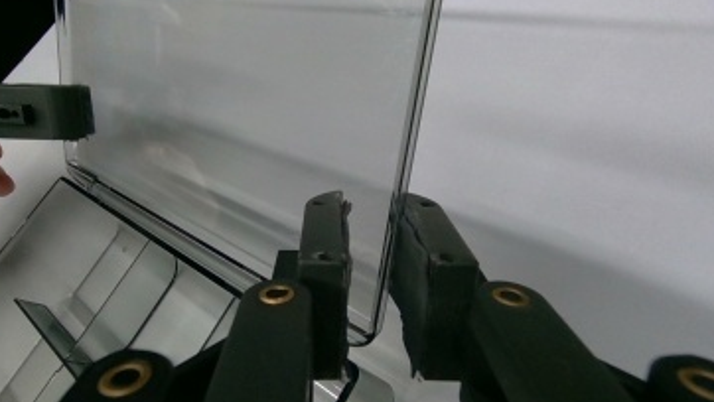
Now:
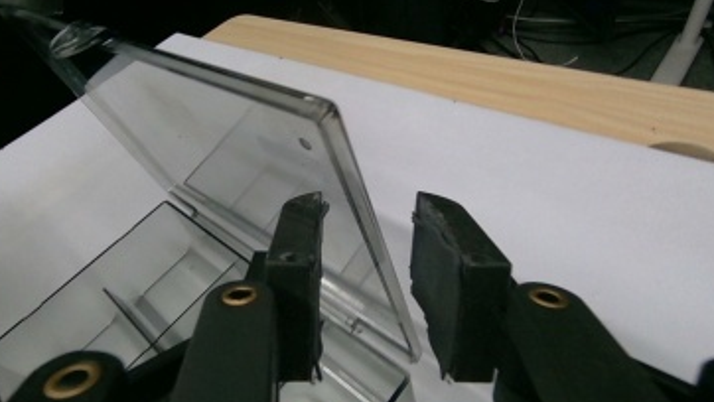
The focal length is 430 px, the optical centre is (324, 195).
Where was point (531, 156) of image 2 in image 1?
[514, 22]
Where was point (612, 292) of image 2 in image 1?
[650, 200]
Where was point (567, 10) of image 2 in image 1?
out of view
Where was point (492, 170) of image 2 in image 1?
[461, 54]
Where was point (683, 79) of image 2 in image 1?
out of view
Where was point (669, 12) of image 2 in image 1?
out of view
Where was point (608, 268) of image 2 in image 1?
[641, 164]
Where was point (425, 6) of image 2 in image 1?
out of view
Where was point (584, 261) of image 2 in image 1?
[604, 159]
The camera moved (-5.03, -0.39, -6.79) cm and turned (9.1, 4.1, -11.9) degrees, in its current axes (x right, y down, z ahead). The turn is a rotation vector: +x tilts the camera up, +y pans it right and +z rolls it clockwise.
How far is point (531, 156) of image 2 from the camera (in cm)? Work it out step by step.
Same point in image 1: (514, 22)
Lens distortion: small
Corrected for the turn = (514, 22) rotated by (-9.1, -4.1, 11.9) degrees = (494, 137)
Shift in x = 494 - 531 = -37 px
Pixels from centre = 494 - 324 = 170 px
Depth = (focal length * move right - pixels from centre * move ahead) / shift = (430 * (-5.03) - 170 * (-6.79)) / (-37) = (-2162.9 - (-1154.3)) / (-37) = -1008.6 / (-37) = 27.3 cm
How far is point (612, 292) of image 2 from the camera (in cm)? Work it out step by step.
Same point in image 1: (650, 200)
Lens distortion: small
Corrected for the turn = (650, 200) rotated by (-9.1, -4.1, 11.9) degrees = (597, 330)
Shift in y = 330 - 292 = 38 px
Pixels from centre = 330 - 195 = 135 px
Depth = (focal length * move down - pixels from centre * move ahead) / shift = (430 * (-0.39) - 135 * (-6.79)) / 38 = (-167.7 - (-916.65)) / 38 = 748.95 / 38 = 19.7 cm
